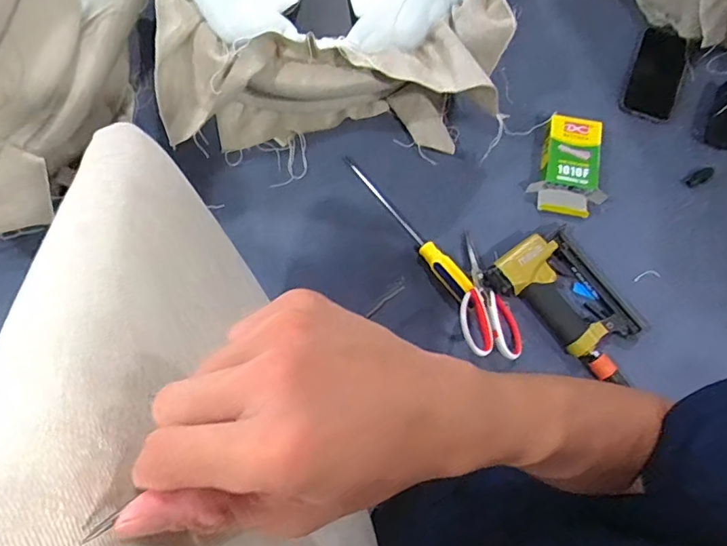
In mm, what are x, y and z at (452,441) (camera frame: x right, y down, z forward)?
(38, 71, 216)

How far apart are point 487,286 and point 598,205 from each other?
0.698ft

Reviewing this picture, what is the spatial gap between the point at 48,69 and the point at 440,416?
0.66m

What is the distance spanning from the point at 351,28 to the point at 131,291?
1.668 feet

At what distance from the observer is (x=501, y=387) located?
0.26 m

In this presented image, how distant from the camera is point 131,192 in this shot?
363 mm

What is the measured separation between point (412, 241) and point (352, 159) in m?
0.16

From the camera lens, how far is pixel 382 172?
0.76m

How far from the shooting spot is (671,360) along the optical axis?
0.66 m

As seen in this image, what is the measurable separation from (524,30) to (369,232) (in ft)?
1.52

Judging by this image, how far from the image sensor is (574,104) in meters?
0.83

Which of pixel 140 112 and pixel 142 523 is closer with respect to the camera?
pixel 142 523

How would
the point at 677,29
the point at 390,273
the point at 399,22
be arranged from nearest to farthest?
the point at 399,22, the point at 390,273, the point at 677,29

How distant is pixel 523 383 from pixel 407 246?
471 mm

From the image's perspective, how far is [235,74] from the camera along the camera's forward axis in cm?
61.8

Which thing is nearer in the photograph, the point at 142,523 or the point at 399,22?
the point at 142,523

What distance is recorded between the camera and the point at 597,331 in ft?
2.24

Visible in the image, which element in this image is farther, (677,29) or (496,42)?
(677,29)

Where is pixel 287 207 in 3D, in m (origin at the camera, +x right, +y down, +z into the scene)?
(-0.112, -0.096, 0.759)

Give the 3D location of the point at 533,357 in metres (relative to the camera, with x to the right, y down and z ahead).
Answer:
(0.233, 0.115, 0.700)

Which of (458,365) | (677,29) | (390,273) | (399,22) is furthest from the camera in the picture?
(677,29)

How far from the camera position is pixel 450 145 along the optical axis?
753mm

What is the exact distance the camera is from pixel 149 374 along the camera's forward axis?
0.23 meters
